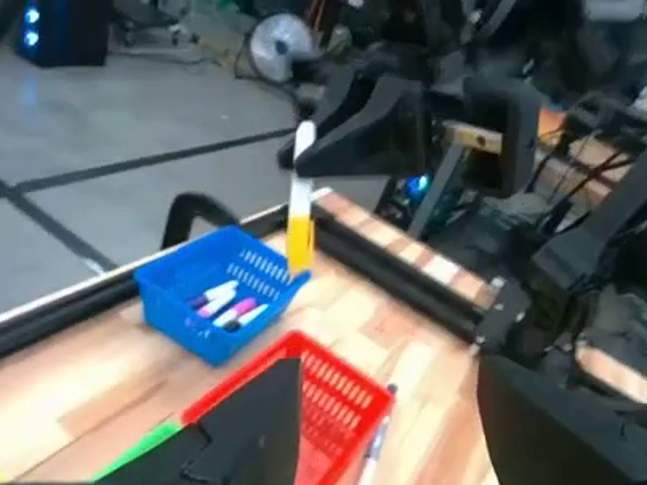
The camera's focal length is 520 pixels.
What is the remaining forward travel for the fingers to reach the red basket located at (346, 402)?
about 315 mm

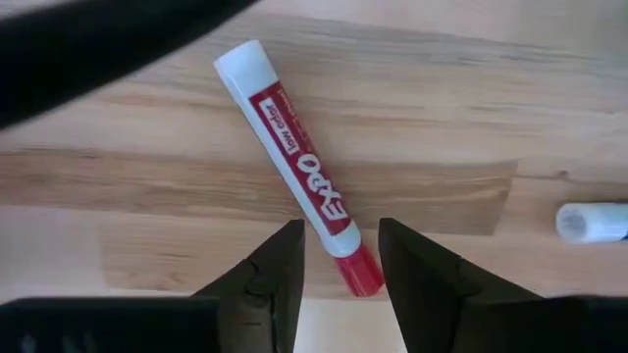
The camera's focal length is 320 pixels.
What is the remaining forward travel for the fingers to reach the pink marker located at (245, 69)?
about 21 mm

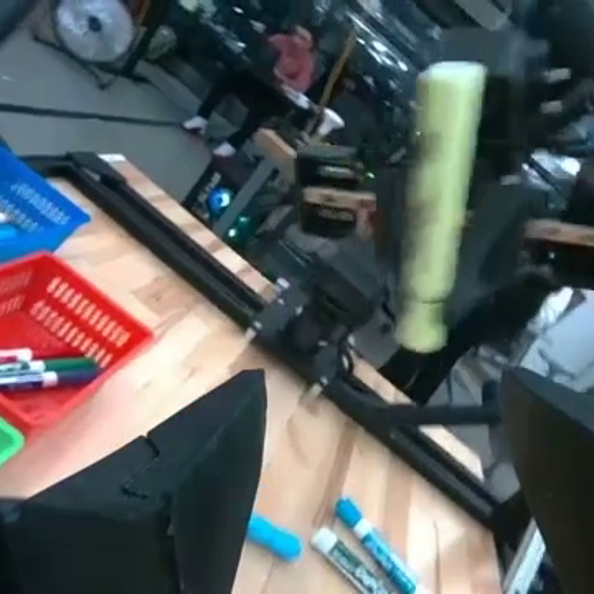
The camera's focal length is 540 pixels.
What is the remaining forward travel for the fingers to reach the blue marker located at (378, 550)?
about 292 mm

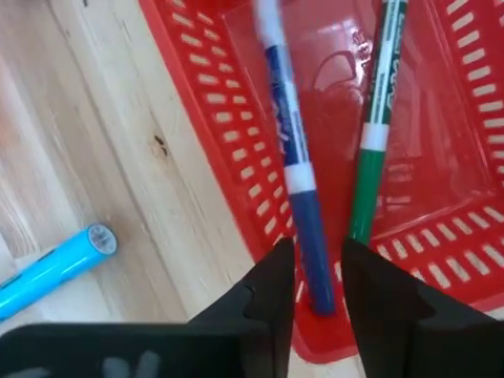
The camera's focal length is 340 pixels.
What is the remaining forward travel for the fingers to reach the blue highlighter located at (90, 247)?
about 44 mm

